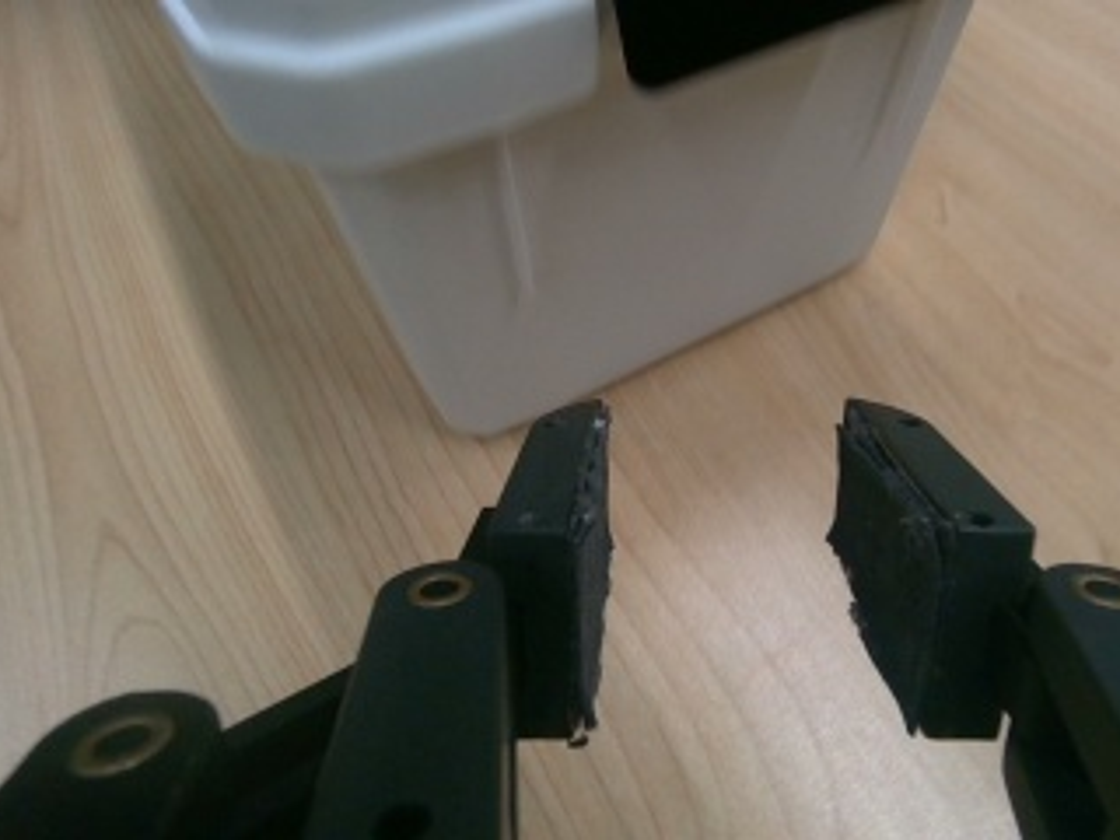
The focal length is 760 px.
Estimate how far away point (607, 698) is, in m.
0.190
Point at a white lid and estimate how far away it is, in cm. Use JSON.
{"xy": [348, 82], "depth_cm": 10.8}
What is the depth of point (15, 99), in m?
0.306
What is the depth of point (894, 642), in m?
0.084
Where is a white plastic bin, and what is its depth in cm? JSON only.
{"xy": [582, 218], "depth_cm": 16.2}
